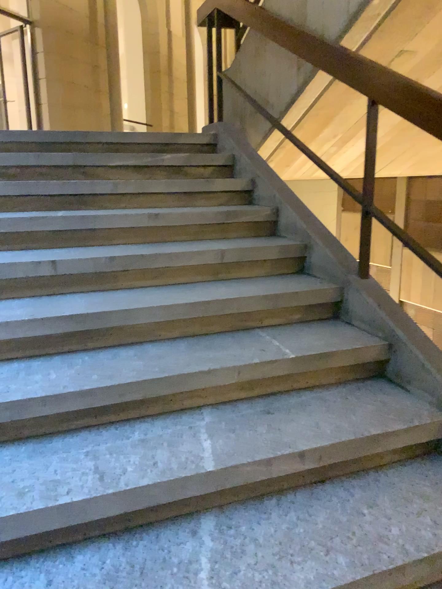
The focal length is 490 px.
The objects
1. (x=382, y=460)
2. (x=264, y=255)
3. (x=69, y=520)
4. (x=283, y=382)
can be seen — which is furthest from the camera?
(x=264, y=255)

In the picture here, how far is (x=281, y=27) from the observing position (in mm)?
2447

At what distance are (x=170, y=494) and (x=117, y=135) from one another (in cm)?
235

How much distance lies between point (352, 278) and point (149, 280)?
2.88 feet

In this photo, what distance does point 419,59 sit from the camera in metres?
2.63

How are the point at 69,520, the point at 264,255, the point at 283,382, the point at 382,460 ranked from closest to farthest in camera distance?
the point at 69,520 < the point at 382,460 < the point at 283,382 < the point at 264,255

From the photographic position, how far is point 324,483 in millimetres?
1490

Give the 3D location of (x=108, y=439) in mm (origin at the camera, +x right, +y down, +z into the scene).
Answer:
(-336, 455, 1469)

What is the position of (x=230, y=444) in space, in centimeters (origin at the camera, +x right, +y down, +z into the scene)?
(3, 46, 143)

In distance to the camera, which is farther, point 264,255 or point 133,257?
point 264,255

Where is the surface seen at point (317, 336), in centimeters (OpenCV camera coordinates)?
(39, 19, 195)

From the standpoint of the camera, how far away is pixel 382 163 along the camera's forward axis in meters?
3.59

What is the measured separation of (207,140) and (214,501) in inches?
98.0

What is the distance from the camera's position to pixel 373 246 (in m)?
2.04

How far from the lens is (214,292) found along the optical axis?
203 cm

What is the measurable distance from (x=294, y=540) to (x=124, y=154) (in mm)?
2388

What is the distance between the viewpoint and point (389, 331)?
1.88 m

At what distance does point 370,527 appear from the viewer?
1304 mm

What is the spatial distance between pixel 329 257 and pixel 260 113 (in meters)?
1.13

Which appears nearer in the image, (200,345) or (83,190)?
(200,345)

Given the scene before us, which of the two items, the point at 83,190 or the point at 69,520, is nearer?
the point at 69,520

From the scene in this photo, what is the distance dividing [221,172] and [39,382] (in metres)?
1.89

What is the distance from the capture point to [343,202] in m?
2.33
